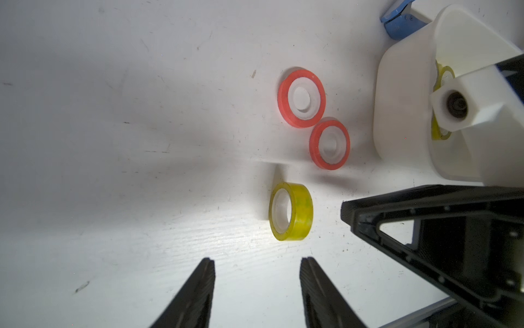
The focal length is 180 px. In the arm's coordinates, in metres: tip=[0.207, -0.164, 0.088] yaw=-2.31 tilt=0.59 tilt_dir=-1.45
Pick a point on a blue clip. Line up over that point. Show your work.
Blue clip: at (402, 24)
Going straight down, the gripper lands at: (225, 218)
Error right in the image ≈ 0.214 m
Error up in the image ≈ 0.200 m
Image right, in the arm's axes = (cos(yaw), sin(yaw)) = (cos(-2.31), sin(-2.31)) = (-0.674, -0.739)
Image up, in the arm's axes = (-sin(yaw), cos(yaw)) = (0.739, -0.674)
Move = error right × image right + error up × image up = 0.214 × (-0.674, -0.739) + 0.200 × (0.739, -0.674) = (0.004, -0.293) m
Goal = tip + move = (0.207, -0.164) + (0.004, -0.293) = (0.211, -0.457) m
Length of the move = √(0.004² + (-0.293)²) = 0.293 m
Already lined up (within 0.02 m)? 0.293 ≥ 0.02, so no
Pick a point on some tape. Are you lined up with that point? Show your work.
Tape: at (292, 195)
Going straight down, the gripper lands at: (225, 218)
Error right in the image ≈ 0.049 m
Error up in the image ≈ 0.022 m
Image right, in the arm's axes = (cos(yaw), sin(yaw)) = (cos(-2.31), sin(-2.31)) = (-0.674, -0.739)
Image up, in the arm's axes = (-sin(yaw), cos(yaw)) = (0.739, -0.674)
Move = error right × image right + error up × image up = 0.049 × (-0.674, -0.739) + 0.022 × (0.739, -0.674) = (-0.017, -0.051) m
Goal = tip + move = (0.207, -0.164) + (-0.017, -0.051) = (0.190, -0.215) m
Length of the move = √((-0.017)² + (-0.051)²) = 0.054 m
Lined up (within 0.02 m)? 0.054 ≥ 0.02, so no
